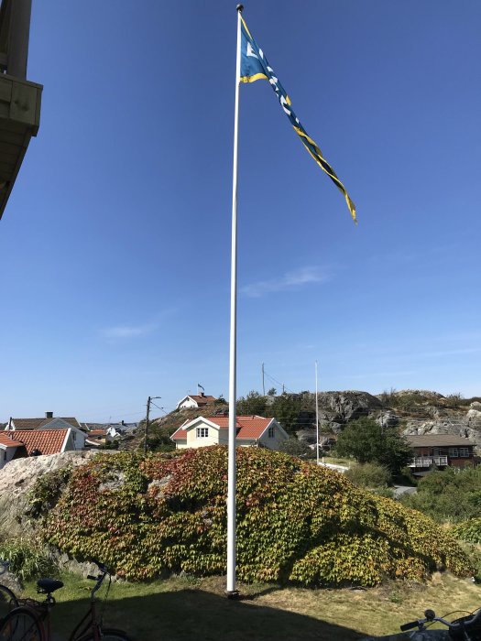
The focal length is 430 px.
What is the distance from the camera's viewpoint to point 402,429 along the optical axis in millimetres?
72438

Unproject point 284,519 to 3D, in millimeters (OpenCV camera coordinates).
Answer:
(865, 3919, 8453)

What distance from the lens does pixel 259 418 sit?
159 feet

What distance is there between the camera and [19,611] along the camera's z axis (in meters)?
4.39

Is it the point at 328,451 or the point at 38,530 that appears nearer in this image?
the point at 38,530

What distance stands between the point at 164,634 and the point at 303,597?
2.84 m

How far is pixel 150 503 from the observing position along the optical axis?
8523 mm

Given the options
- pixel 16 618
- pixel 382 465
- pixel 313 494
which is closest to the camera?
pixel 16 618

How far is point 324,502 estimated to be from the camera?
8836 mm

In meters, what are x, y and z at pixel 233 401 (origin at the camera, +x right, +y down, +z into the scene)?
(-0.14, 1.54, 8.15)

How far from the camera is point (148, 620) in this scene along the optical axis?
629cm

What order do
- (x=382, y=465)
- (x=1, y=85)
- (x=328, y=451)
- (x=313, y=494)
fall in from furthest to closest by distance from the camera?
(x=328, y=451), (x=382, y=465), (x=313, y=494), (x=1, y=85)

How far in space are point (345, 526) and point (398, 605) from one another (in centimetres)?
164

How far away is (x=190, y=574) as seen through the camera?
814cm

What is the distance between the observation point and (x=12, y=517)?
30.1 ft

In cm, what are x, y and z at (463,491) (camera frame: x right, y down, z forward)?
(1223, 939, 2361)

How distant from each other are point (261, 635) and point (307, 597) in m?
1.99

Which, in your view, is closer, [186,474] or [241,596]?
[241,596]

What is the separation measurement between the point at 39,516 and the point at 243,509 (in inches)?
171

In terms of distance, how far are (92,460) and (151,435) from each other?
52913mm

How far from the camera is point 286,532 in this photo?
830 centimetres

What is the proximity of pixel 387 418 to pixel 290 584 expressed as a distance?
7382 cm

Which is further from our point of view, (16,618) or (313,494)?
(313,494)
